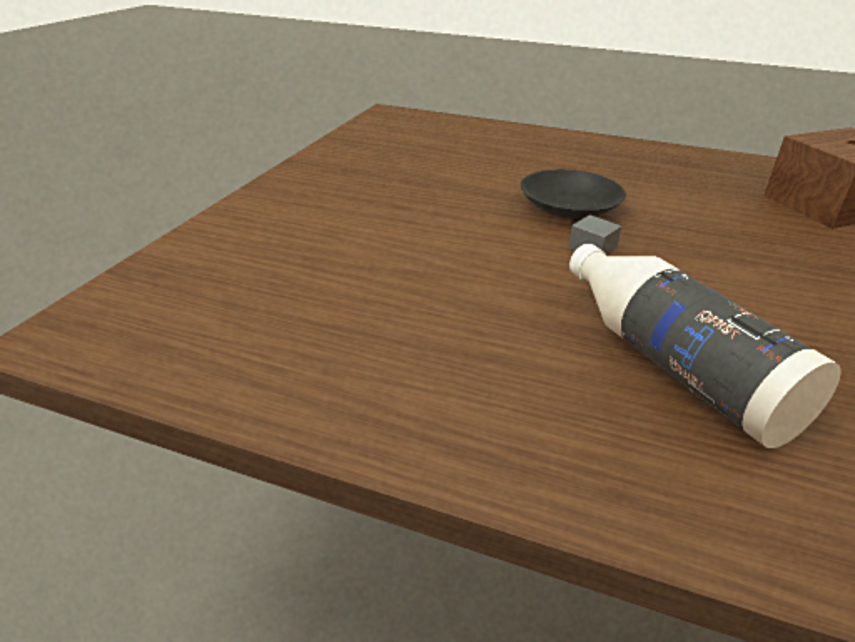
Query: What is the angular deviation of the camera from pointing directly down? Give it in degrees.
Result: 56°
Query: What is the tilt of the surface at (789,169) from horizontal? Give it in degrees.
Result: 90°
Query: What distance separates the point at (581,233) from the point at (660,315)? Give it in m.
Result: 0.196 metres
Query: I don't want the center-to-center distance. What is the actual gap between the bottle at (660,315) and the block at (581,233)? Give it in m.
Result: 0.059 metres
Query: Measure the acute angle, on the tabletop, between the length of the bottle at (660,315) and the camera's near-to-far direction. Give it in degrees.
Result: 29°
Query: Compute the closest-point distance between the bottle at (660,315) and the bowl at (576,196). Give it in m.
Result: 0.120 metres
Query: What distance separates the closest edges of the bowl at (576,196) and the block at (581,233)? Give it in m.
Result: 0.015 metres
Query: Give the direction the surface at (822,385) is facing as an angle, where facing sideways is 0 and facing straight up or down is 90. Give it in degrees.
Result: 0°
